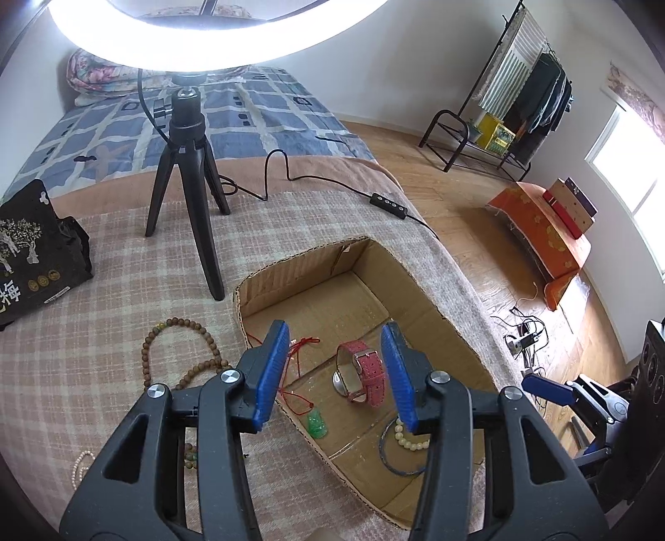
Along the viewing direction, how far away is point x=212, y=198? Around 33.2 centimeters.
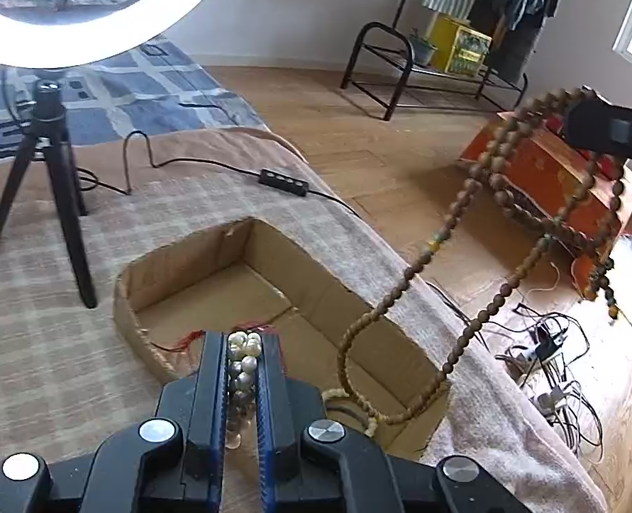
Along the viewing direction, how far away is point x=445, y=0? Around 174.4 centimeters.
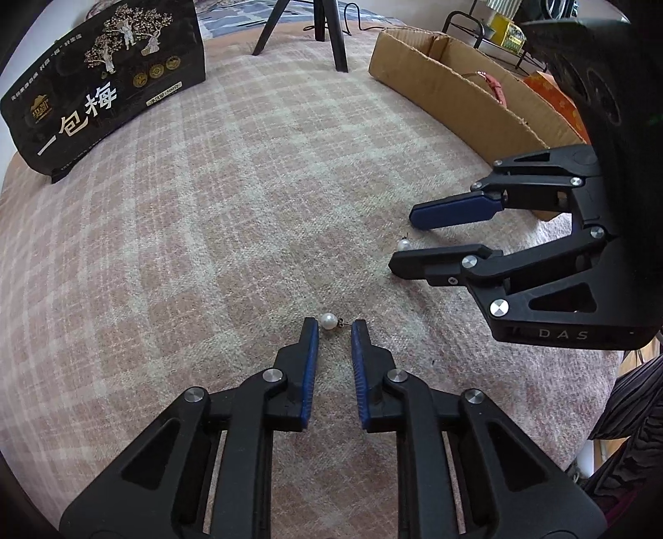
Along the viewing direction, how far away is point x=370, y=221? Around 15.4 centimeters.
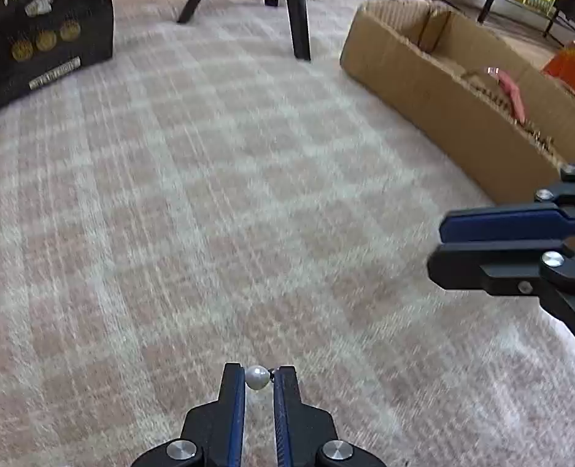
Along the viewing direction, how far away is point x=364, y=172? Around 23.1 centimeters.
